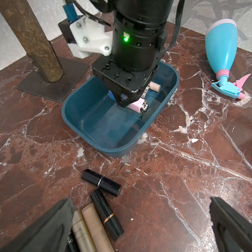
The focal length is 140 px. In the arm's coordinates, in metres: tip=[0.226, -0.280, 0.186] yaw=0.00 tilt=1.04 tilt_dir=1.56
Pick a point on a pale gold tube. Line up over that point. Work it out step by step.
Pale gold tube: at (81, 231)
Spot straight below the gripper: (139, 215)
Offset right in the picture ≈ -0.089 m
Offset up in the picture ≈ -0.020 m
Picture right, in the arm's axes = (cos(yaw), sin(yaw)) = (cos(0.00), sin(0.00)) = (1.000, 0.000)
Picture up, in the arm's axes = (-sin(yaw), cos(yaw)) = (0.000, 1.000)
Move = offset right · picture right + offset up · picture up = -0.089 · (1.000, 0.000) + (-0.020) · (0.000, 1.000) = (-0.089, -0.020) m
Goal = tip + move = (0.226, -0.280) + (-0.089, -0.020) = (0.137, -0.300) m
Length of the move = √((-0.089)² + (-0.020)²) = 0.091 m
Lined up already (within 0.02 m)? 0.091 ≥ 0.02, so no
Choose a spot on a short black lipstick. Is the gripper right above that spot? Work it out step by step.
Short black lipstick: at (101, 182)
Spot straight below the gripper: (139, 215)
Offset right in the picture ≈ -0.068 m
Offset up in the picture ≈ 0.048 m
Picture right, in the arm's axes = (cos(yaw), sin(yaw)) = (cos(0.00), sin(0.00)) = (1.000, 0.000)
Picture up, in the arm's axes = (-sin(yaw), cos(yaw)) = (0.000, 1.000)
Move = offset right · picture right + offset up · picture up = -0.068 · (1.000, 0.000) + 0.048 · (0.000, 1.000) = (-0.068, 0.048) m
Goal = tip + move = (0.226, -0.280) + (-0.068, 0.048) = (0.158, -0.232) m
Length of the move = √((-0.068)² + 0.048²) = 0.083 m
Lined up (within 0.02 m)? 0.083 ≥ 0.02, so no
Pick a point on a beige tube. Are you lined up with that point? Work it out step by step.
Beige tube: at (95, 229)
Spot straight below the gripper: (139, 215)
Offset right in the picture ≈ -0.068 m
Offset up in the picture ≈ -0.018 m
Picture right, in the arm's axes = (cos(yaw), sin(yaw)) = (cos(0.00), sin(0.00)) = (1.000, 0.000)
Picture up, in the arm's axes = (-sin(yaw), cos(yaw)) = (0.000, 1.000)
Move = offset right · picture right + offset up · picture up = -0.068 · (1.000, 0.000) + (-0.018) · (0.000, 1.000) = (-0.068, -0.018) m
Goal = tip + move = (0.226, -0.280) + (-0.068, -0.018) = (0.158, -0.298) m
Length of the move = √((-0.068)² + (-0.018)²) = 0.070 m
Lined up (within 0.02 m)? 0.070 ≥ 0.02, so no
